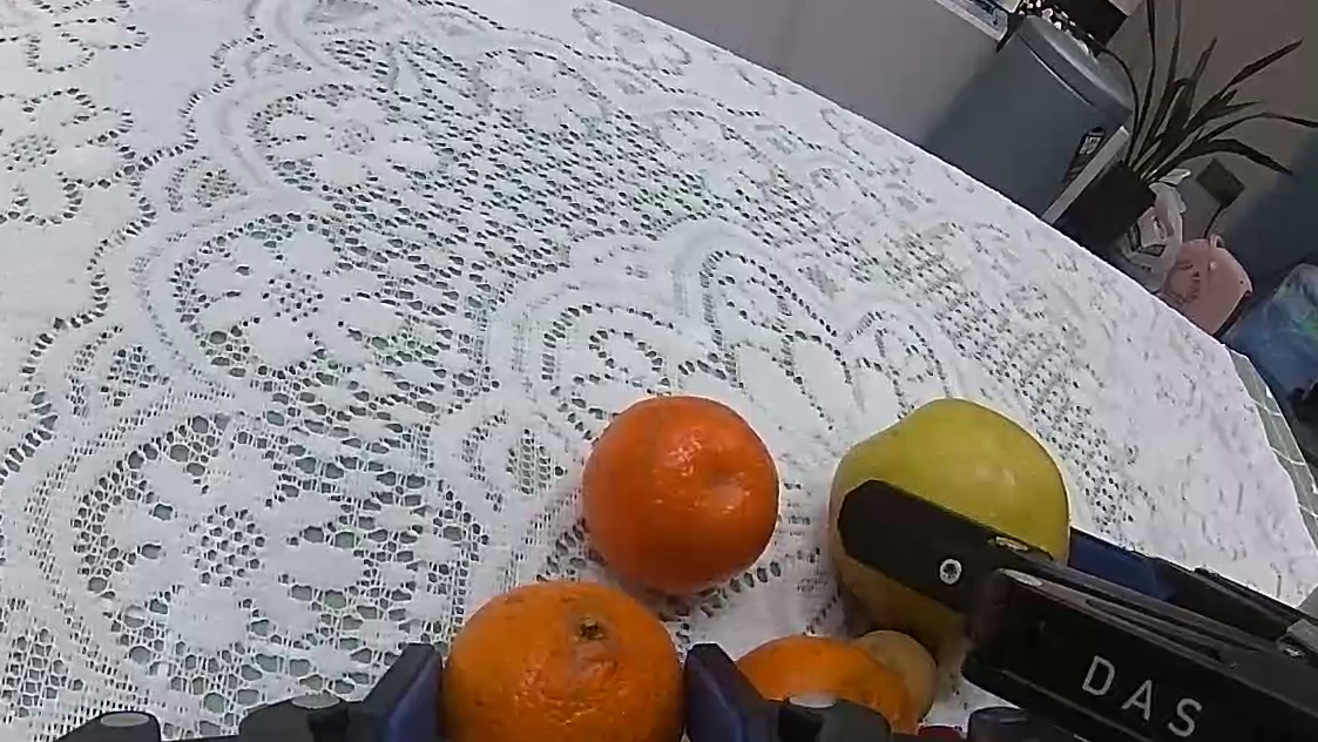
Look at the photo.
If the image were flipped left-to-right, on which side of the large yellow-green pear-shaped fruit at 955,454 would the small bright orange mandarin at 675,481 be, left or right? Return JSON.
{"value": "right"}
Which would a vertical shutter slit moving right-to-left across the frame expose first, the large yellow-green pear-shaped fruit at 955,454 or the small bright orange mandarin at 675,481? Return JSON.
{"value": "the large yellow-green pear-shaped fruit"}
